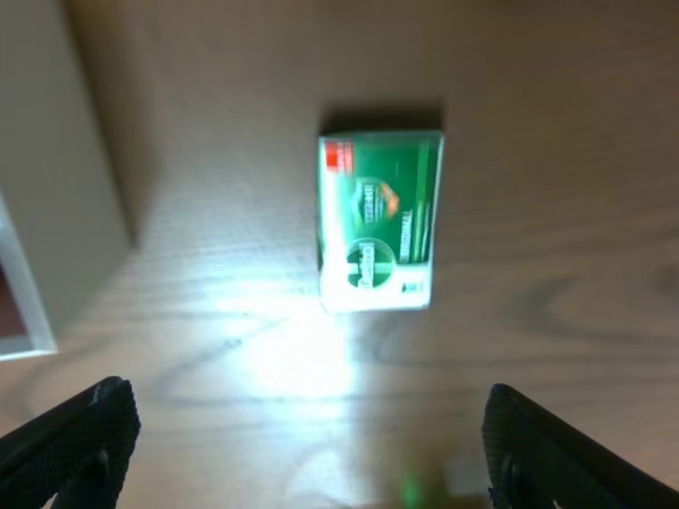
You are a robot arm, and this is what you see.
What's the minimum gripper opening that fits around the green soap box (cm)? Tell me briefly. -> In reality, the green soap box is 5.3 centimetres wide.
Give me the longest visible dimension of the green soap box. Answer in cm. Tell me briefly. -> The estimate for the length of the green soap box is 8.6 centimetres.
